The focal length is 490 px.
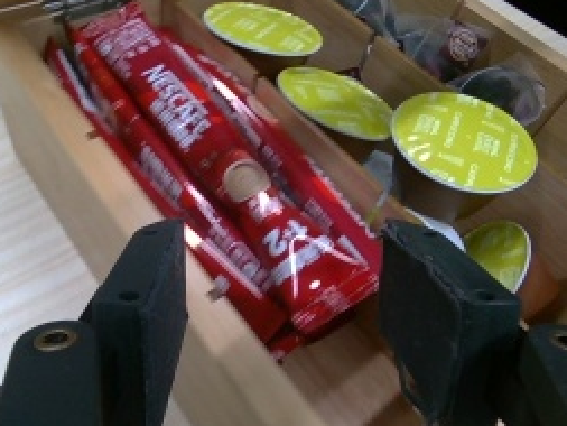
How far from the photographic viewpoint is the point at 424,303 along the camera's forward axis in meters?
0.085

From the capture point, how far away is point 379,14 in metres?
0.262

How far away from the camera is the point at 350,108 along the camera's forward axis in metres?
0.196

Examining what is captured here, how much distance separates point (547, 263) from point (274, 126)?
0.413 ft

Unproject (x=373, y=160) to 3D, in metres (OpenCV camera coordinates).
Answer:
(0.035, -0.021, 0.197)

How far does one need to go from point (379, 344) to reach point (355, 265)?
7.5 cm

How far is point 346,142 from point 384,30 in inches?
4.11

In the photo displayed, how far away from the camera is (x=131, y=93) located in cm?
17.8

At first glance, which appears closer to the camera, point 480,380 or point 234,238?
point 480,380

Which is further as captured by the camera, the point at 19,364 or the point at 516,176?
the point at 516,176

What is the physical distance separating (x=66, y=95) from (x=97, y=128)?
0.015m

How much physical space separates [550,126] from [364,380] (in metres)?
0.159

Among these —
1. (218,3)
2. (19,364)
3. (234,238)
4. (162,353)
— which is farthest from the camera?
(218,3)

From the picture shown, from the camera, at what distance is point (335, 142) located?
0.185 m

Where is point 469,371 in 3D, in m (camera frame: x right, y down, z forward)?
(0.029, 0.024, 0.076)

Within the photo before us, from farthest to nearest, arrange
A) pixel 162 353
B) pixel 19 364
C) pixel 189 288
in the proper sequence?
1. pixel 189 288
2. pixel 162 353
3. pixel 19 364

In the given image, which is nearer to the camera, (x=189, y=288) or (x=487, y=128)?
(x=189, y=288)

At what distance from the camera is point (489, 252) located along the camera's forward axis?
0.198 metres

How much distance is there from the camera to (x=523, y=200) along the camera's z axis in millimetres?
204

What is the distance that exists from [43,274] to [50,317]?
2.1cm

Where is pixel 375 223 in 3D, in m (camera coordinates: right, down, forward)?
(0.031, 0.004, 0.169)

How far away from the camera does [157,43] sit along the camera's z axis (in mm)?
187

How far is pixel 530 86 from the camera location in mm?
229
